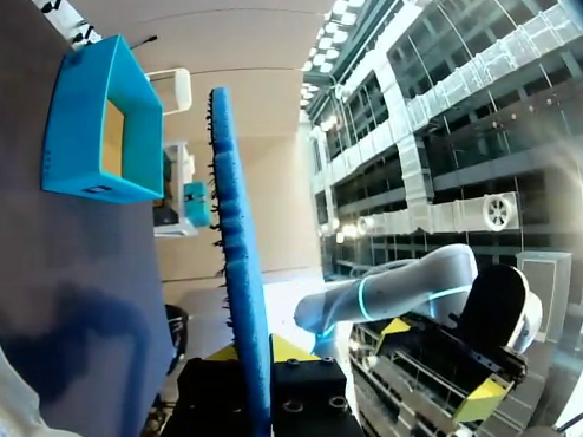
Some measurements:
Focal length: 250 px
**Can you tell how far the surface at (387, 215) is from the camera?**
It's 5562mm away.

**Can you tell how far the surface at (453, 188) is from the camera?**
It's 4271mm away.

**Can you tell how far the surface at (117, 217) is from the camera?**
It's 583mm away.

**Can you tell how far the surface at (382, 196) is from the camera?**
It's 5897mm away.

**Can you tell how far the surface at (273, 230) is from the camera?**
It's 2475mm away.

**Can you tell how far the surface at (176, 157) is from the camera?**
It's 1941mm away.

